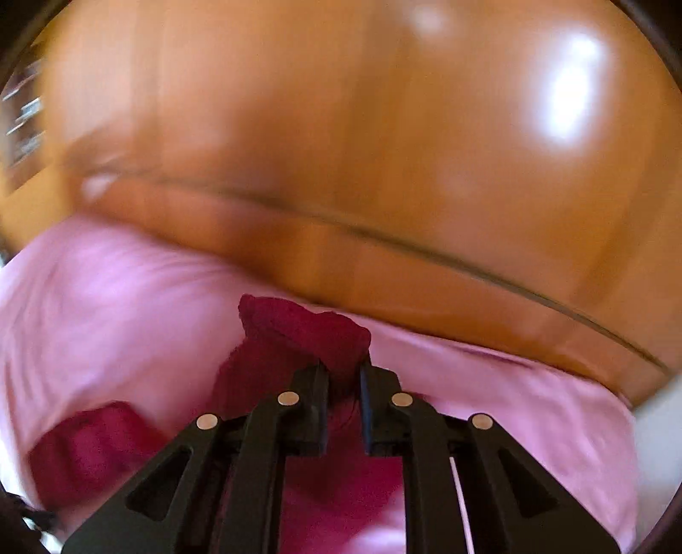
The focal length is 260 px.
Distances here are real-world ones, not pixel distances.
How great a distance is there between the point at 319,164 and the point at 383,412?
0.302 meters

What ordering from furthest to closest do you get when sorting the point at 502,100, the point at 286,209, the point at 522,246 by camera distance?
1. the point at 286,209
2. the point at 522,246
3. the point at 502,100

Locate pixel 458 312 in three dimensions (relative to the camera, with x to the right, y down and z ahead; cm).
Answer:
(18.8, 4.7, 38.9)

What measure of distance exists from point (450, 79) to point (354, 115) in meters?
0.115

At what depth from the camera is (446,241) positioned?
1.052ft

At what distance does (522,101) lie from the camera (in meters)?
0.172

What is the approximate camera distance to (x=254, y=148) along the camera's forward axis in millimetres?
308

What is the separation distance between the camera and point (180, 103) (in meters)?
0.272

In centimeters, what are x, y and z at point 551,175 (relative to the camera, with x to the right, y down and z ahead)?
(24.5, -12.5, 21.1)

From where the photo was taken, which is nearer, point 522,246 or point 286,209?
point 522,246

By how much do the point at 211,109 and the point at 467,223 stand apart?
384mm

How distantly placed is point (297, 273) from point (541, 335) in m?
0.453

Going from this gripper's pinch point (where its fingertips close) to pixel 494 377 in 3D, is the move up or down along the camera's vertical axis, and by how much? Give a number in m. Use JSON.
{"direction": "down", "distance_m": 0.096}

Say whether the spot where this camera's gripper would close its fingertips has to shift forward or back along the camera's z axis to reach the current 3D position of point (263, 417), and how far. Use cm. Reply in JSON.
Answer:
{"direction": "back", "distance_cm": 6.4}

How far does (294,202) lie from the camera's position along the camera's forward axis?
0.353 meters

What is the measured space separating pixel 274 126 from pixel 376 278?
0.263 m

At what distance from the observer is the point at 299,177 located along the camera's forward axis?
32.5cm

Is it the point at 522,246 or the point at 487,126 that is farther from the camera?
the point at 522,246

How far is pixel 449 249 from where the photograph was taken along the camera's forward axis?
0.327 metres

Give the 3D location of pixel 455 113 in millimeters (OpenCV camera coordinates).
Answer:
(120, -177, 210)

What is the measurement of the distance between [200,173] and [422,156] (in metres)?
0.337

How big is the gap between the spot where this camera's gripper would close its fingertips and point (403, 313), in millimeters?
313

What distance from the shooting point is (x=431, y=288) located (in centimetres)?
37.8

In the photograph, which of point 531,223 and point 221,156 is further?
point 221,156

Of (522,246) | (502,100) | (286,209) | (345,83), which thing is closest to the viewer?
(502,100)

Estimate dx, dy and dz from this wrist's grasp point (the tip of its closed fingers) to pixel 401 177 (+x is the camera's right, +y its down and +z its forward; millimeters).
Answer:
(70, -161, 155)

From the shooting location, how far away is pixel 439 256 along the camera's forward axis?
1.108 feet
